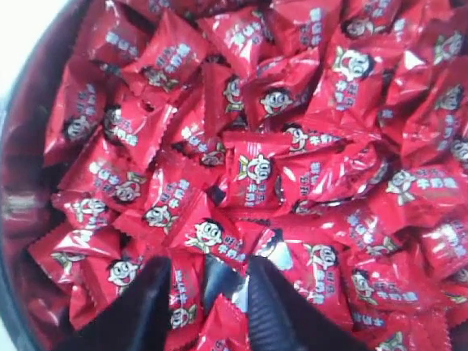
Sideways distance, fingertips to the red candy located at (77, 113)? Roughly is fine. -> Left: 0.05 meters
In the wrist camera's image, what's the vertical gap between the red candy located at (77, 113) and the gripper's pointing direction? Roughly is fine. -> Up: 0.04 meters
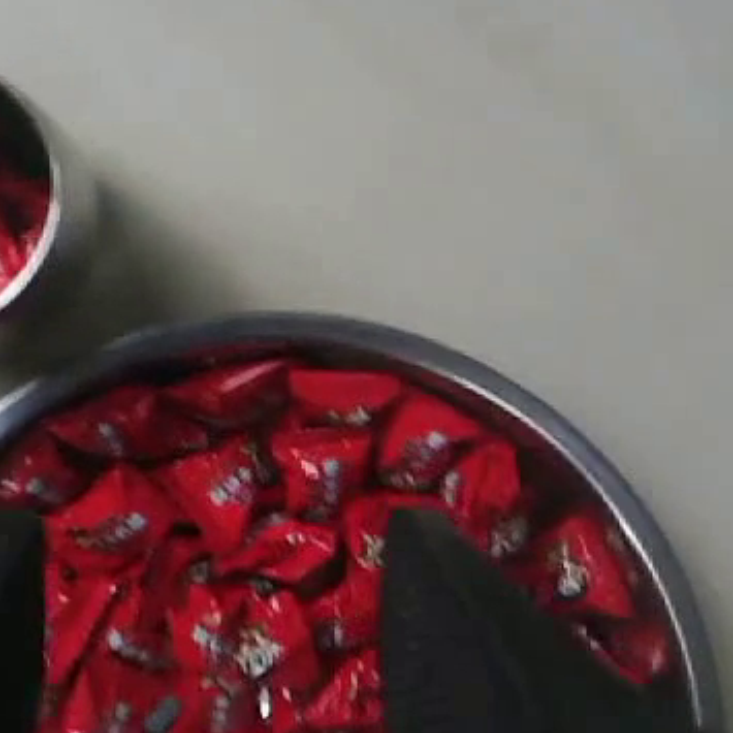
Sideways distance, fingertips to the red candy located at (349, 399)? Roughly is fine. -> Right: 0.04 meters
